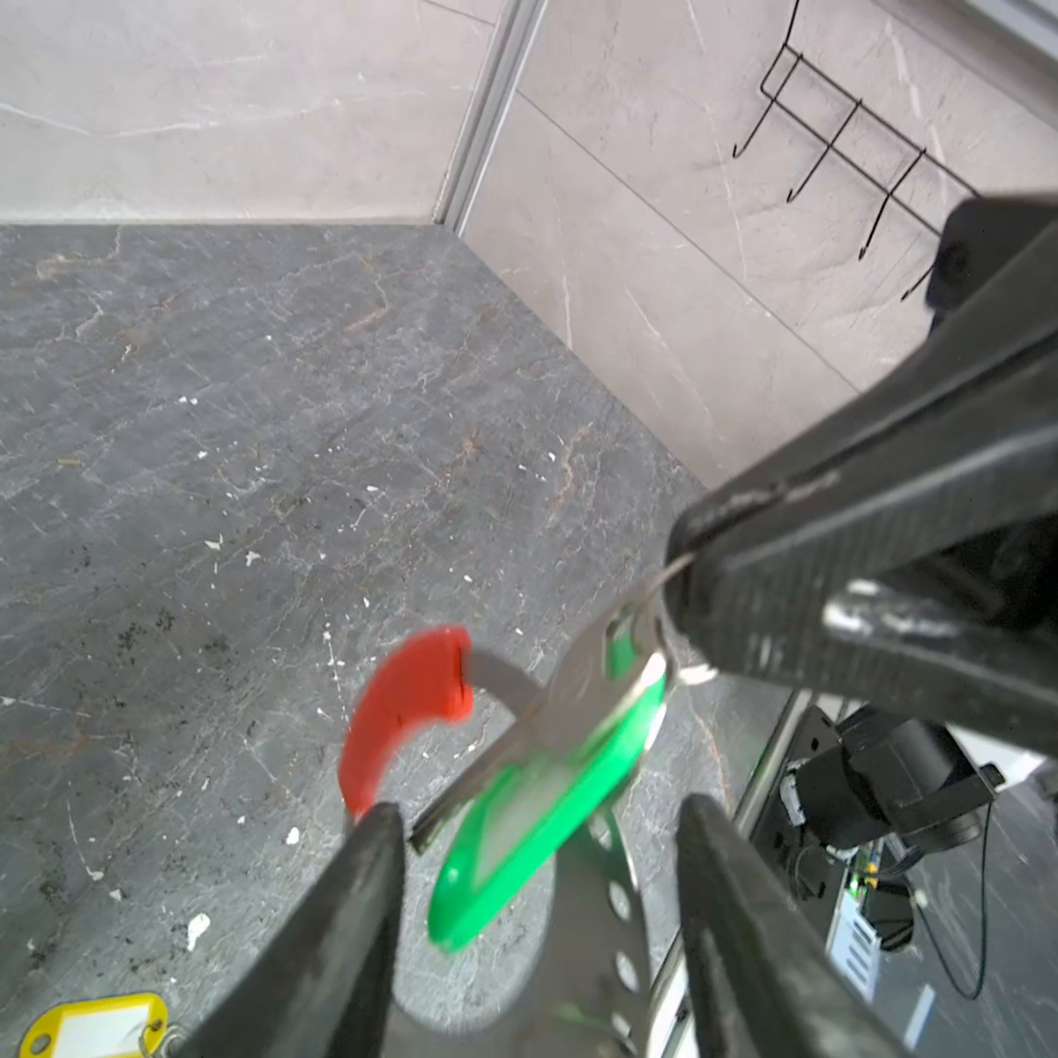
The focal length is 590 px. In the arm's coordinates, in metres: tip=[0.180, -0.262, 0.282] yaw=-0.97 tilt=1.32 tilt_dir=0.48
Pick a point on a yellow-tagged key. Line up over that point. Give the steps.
Yellow-tagged key: at (94, 1025)
Where the gripper would land: (537, 843)
Offset right in the picture: about -0.075 m
Offset up in the picture: about 0.010 m (measured in the arm's xy plane; from this camera angle, the point appears below the landing spot)
Picture right, in the arm's axes = (cos(yaw), sin(yaw)) = (cos(-0.97), sin(-0.97)) = (0.565, -0.825)
Picture up, in the arm's axes = (-sin(yaw), cos(yaw)) = (0.825, 0.565)
Move = offset right * picture right + offset up * picture up = -0.075 * (0.565, -0.825) + 0.010 * (0.825, 0.565) = (-0.034, 0.068) m
Goal = tip + move = (0.180, -0.262) + (-0.034, 0.068) = (0.146, -0.194) m
Distance to move = sqrt((-0.034)^2 + 0.068^2) = 0.076 m
Lined up before the move (within 0.02 m)? 0.076 >= 0.02, so no
